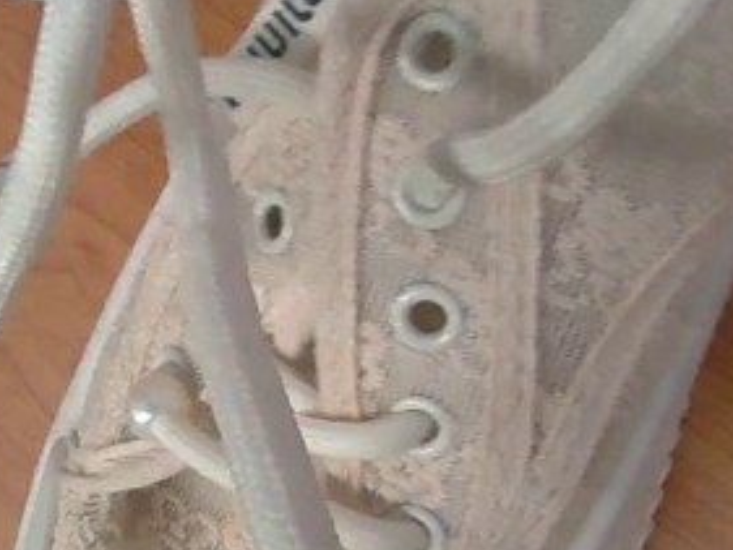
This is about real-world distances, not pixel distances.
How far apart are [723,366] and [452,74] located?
0.075 metres

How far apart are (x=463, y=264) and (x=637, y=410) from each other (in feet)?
0.115

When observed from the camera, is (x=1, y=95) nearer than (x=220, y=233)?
No

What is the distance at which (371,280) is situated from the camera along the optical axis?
0.418 ft

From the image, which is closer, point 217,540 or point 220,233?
point 220,233

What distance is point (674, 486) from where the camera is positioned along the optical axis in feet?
0.556

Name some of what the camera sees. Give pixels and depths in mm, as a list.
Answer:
- shoe [546, 217]: 124 mm

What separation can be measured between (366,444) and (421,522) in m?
0.013

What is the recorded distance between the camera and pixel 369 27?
0.415 ft

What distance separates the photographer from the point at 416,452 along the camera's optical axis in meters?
0.128

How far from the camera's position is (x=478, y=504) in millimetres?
128

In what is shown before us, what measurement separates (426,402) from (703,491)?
2.56 inches

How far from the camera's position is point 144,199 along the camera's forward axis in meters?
0.214

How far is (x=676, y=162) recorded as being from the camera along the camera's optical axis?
0.126 metres

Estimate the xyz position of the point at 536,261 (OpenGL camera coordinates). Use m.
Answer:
(0.021, 0.001, -0.125)

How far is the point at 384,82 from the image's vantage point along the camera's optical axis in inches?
4.95

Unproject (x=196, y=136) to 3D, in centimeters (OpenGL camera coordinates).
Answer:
(-1.8, 1.4, -10.6)
